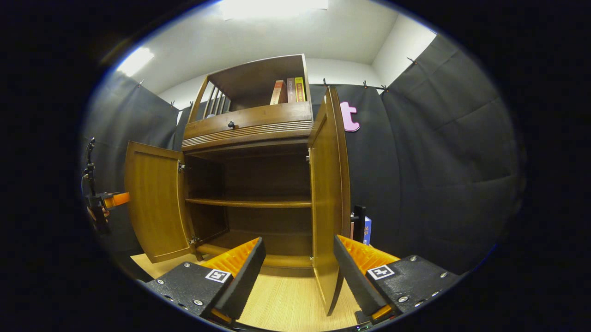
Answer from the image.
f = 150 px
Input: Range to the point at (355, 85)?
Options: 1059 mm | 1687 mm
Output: 1059 mm
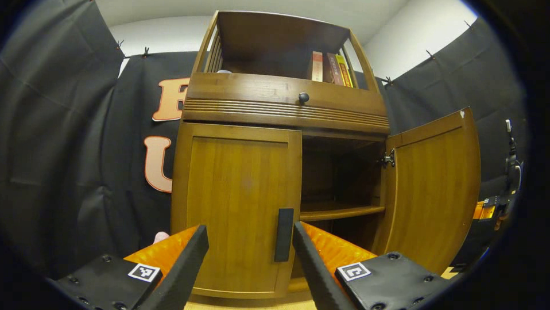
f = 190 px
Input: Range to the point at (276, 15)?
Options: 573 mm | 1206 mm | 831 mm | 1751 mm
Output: 573 mm
